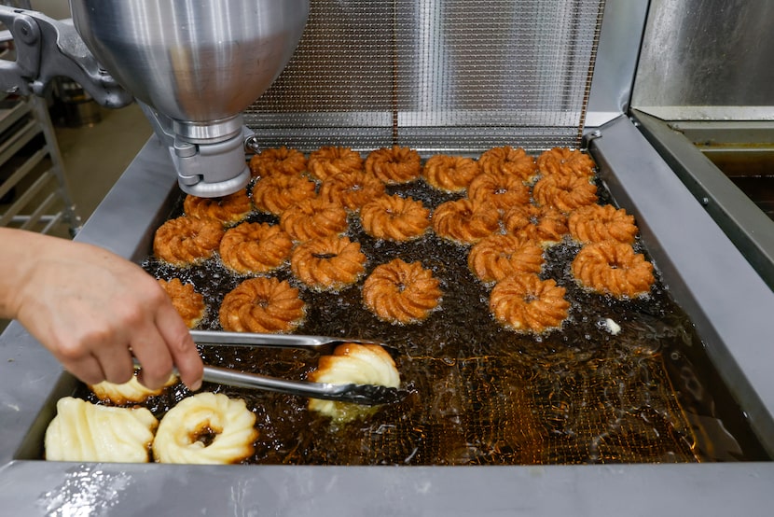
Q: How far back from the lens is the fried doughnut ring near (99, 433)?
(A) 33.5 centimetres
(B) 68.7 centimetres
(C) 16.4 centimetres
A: B
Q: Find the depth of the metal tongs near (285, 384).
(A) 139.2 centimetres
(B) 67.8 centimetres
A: B
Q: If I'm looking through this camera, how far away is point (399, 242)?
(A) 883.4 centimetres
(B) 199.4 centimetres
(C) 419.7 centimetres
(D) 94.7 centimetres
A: D
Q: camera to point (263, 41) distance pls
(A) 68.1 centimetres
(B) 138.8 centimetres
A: A
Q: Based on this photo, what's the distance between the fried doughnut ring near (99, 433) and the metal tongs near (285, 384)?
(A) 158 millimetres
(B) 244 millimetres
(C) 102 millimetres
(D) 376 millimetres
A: A
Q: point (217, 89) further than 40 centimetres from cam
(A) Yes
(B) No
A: A
